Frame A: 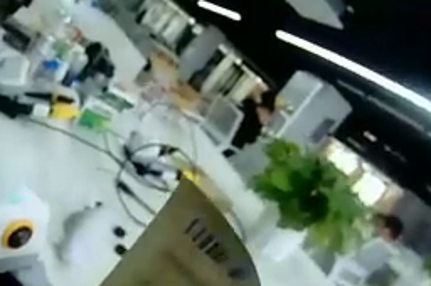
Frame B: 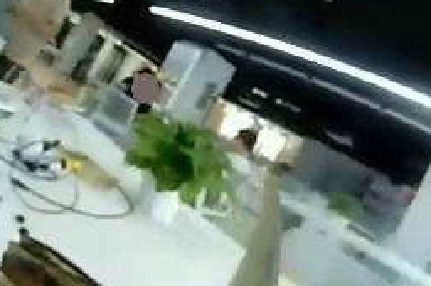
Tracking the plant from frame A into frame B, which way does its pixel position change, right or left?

left

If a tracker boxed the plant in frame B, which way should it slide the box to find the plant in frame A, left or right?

right

